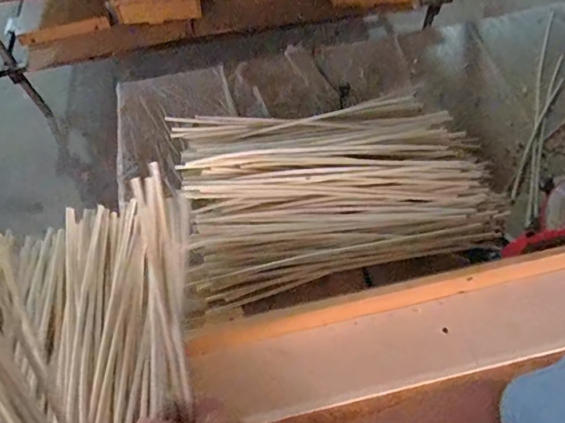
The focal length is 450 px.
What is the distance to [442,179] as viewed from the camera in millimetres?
739

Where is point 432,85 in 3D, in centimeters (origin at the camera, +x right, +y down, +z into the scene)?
(35.3, -29.6, 104.8)

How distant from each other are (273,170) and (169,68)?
1.503 meters

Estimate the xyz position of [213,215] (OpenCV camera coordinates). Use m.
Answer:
(-0.117, 0.006, 0.748)

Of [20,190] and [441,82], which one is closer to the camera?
[441,82]

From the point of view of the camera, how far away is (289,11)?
204.9cm

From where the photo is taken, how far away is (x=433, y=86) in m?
1.046

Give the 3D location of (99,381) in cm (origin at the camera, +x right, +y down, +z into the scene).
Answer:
(-20.2, 18.8, 49.2)

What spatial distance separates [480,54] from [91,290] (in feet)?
3.205

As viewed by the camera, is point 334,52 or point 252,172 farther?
point 334,52

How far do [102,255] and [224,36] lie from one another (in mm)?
1746

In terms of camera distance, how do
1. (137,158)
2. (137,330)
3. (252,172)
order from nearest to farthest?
(137,330), (252,172), (137,158)

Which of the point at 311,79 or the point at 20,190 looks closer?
the point at 311,79

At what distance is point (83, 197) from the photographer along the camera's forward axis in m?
1.789

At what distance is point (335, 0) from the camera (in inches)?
79.37

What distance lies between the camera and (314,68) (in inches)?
40.99

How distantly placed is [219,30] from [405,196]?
1623mm

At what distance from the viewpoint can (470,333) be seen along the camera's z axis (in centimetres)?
57.7

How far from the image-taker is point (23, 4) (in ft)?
6.311

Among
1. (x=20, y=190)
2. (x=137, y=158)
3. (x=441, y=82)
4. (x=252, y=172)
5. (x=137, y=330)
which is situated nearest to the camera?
(x=137, y=330)

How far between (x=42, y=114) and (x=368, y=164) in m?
1.952

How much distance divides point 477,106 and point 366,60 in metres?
0.277

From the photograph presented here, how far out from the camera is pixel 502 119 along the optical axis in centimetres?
96.1
